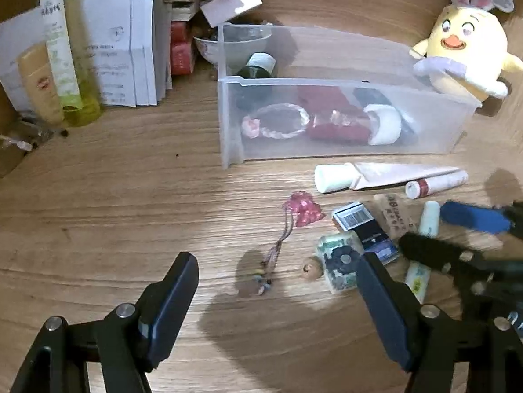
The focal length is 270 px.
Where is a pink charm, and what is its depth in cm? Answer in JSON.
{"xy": [303, 205], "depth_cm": 19.0}
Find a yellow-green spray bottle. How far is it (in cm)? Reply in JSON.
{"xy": [78, 92], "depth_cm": 21.5}
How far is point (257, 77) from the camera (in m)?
0.254
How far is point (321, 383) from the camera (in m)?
0.113
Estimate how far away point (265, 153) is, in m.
0.218
